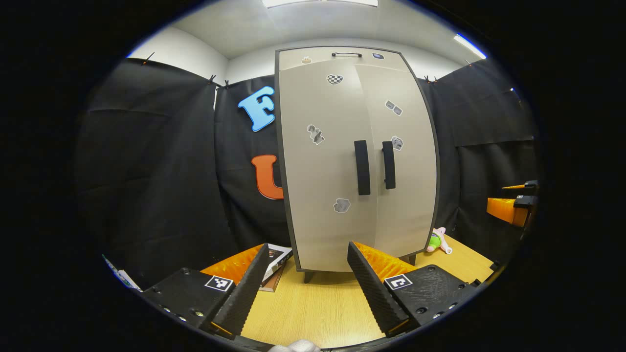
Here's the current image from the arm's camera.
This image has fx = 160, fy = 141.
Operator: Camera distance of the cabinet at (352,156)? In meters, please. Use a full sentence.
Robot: The cabinet at (352,156) has a depth from the camera of 0.341 m.
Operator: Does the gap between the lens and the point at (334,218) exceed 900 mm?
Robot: no
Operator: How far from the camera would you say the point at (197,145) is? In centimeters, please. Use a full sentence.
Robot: Relative to the camera, the point at (197,145) sits at a depth of 73.5 cm.
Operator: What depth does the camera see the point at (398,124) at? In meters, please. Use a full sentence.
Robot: From the lens, the point at (398,124) is about 0.325 m away.
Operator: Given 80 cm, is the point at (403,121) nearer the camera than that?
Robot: yes
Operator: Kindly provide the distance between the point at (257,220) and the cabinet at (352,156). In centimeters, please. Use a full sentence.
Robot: Going straight from the point at (257,220) to the cabinet at (352,156) covers 84.1 cm.
